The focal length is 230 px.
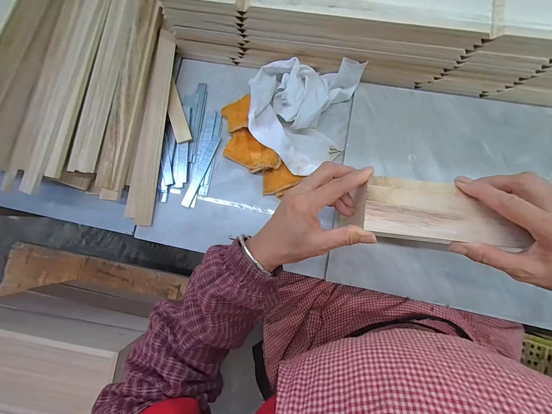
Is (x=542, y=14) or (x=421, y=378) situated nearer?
(x=421, y=378)

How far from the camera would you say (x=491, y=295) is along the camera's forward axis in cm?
32.2

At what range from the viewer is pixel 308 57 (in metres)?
0.33

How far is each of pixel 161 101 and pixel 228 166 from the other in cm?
13.3

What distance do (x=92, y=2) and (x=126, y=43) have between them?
68mm

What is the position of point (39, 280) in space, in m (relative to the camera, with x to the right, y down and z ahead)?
(-0.588, 0.181, 0.577)

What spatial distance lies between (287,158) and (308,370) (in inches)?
9.51

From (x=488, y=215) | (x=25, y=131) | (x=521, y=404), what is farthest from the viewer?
(x=25, y=131)

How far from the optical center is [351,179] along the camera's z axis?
0.23 m

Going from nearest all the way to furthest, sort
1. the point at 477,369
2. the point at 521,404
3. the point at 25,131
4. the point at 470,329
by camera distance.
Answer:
the point at 521,404
the point at 477,369
the point at 25,131
the point at 470,329

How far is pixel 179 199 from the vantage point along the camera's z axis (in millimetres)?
344

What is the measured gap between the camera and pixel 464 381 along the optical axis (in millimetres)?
164

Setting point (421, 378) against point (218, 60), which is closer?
point (421, 378)

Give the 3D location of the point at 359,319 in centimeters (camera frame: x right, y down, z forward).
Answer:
(12.4, 16.7, 34.7)

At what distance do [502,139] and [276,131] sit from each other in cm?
33.5

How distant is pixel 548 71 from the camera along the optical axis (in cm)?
29.2

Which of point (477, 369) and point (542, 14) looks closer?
point (477, 369)

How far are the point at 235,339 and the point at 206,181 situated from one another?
21.5 cm

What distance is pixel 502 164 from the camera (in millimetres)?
340

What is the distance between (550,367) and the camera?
662 millimetres

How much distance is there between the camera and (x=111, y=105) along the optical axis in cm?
30.5

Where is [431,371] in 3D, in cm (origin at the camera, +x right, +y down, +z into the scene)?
(11.5, 12.1, 17.1)

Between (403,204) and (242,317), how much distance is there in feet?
0.70
